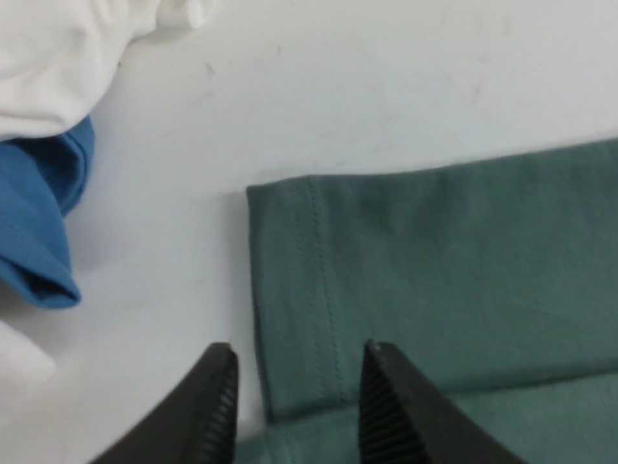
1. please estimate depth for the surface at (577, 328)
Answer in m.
The surface at (577, 328) sits 0.171 metres from the camera.
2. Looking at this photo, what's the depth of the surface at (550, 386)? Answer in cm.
Along the camera's viewing axis, the surface at (550, 386) is 16.8 centimetres out.
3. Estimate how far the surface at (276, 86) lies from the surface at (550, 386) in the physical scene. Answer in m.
In the real scene, the surface at (550, 386) and the surface at (276, 86) are separated by 0.130 metres, point to point.
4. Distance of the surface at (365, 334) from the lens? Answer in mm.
The camera is separated from the surface at (365, 334) by 180 millimetres.
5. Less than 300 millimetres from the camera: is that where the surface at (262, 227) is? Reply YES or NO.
YES
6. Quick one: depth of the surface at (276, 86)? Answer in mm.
The distance from the camera to the surface at (276, 86) is 205 millimetres.
